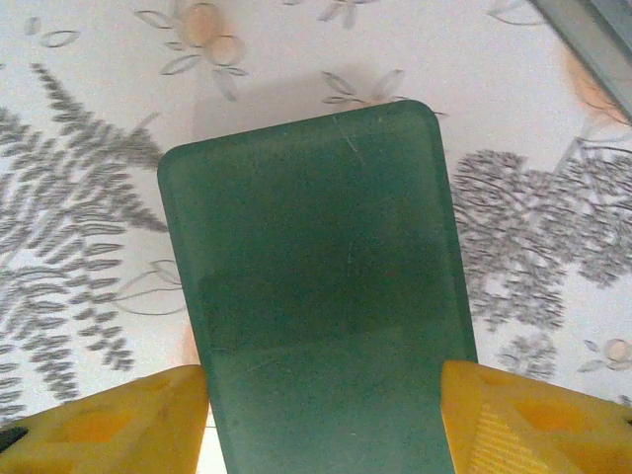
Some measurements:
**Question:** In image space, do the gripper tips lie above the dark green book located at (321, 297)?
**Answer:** no

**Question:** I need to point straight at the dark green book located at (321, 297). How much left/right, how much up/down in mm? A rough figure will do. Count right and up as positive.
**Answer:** +0, +16

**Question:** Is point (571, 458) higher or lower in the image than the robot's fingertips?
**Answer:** lower

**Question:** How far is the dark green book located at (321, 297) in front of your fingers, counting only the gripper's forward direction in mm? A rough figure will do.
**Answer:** 14

